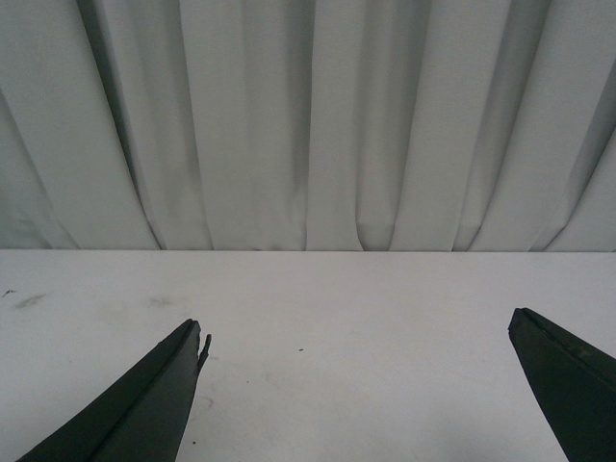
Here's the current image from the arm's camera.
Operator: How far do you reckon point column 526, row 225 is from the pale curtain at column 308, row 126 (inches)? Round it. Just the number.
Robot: 14
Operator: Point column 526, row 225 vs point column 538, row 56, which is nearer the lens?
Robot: point column 538, row 56
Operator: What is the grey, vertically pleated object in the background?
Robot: It is a curtain.
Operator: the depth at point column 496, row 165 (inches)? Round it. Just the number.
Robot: 20
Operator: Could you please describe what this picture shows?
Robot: The picture shows a pale, slightly marked surface with nothing placed on it, a hanging grey curtain behind it, and two dark gripper fingers entering from the lower left and right.
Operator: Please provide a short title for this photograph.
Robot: Bare Surface Before a Curtain
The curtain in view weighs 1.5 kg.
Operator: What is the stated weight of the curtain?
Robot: 1.5 kg
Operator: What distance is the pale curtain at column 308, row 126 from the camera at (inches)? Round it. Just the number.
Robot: 19
